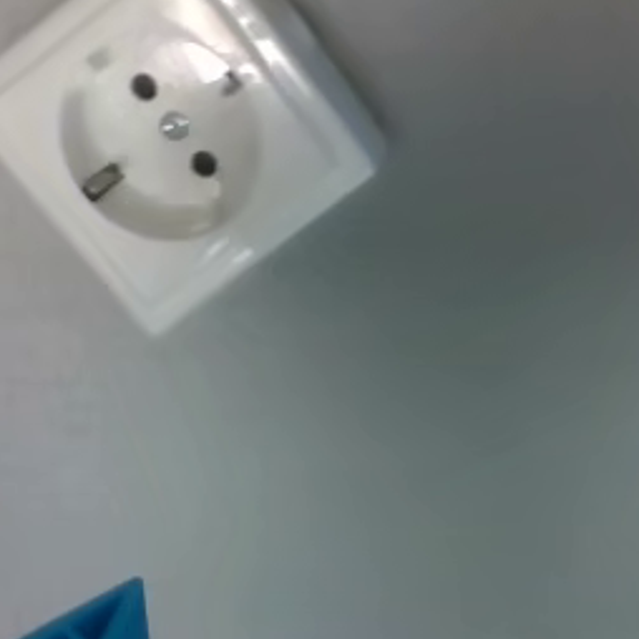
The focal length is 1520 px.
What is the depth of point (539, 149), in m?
0.353
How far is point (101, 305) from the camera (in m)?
0.367
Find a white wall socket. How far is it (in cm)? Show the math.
Pixel: (174, 119)
Edge pixels: (53, 220), (302, 21)
Apparent span = sqrt((302 - 53)**2 + (220 - 21)**2) = 319 px
Physical span ~ 6.8 cm
Depth = focal length * physical span / apparent span = 1520 * 6.8 / 319 = 32.4 cm
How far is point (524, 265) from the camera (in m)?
0.364
